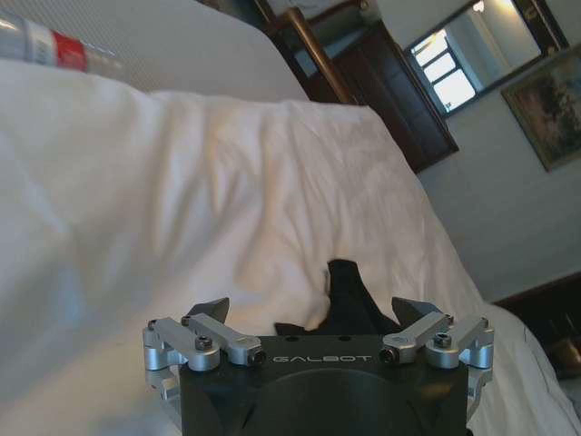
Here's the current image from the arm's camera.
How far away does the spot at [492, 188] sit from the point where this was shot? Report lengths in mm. 3201 mm
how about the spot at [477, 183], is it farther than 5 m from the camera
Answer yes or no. no
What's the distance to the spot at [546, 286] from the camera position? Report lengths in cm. 322.7 cm
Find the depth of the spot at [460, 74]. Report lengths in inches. 117.6 in
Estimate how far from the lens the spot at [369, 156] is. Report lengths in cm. 93.2 cm
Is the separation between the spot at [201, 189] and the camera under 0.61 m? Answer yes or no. yes
